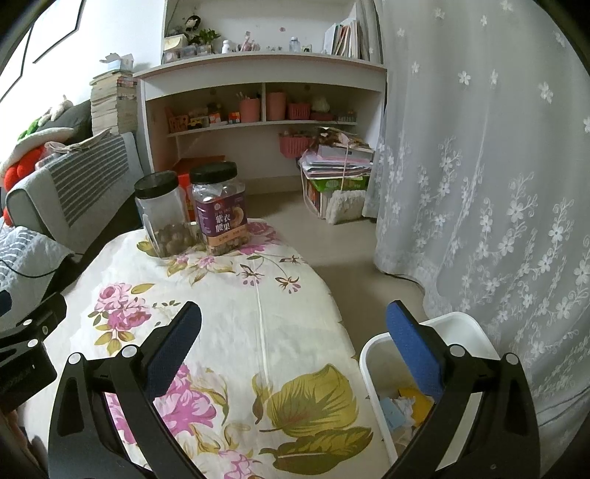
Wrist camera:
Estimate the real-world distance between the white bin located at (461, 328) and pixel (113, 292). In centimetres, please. 65.0
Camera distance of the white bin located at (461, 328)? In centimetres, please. 29.7
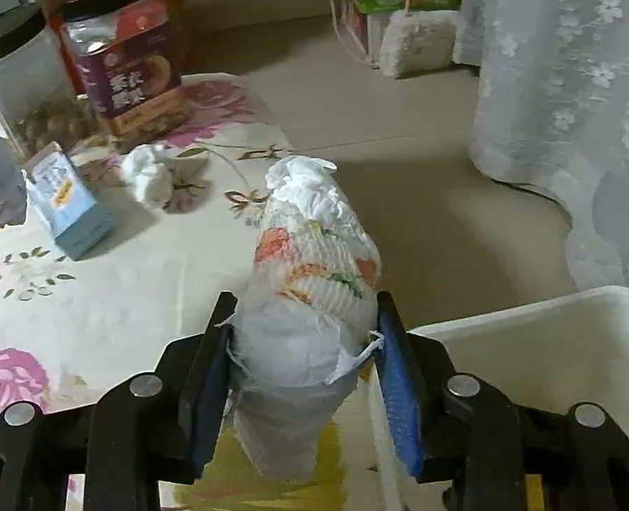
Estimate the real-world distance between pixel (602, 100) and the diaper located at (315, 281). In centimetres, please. 57.1
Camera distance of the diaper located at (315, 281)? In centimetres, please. 10.6
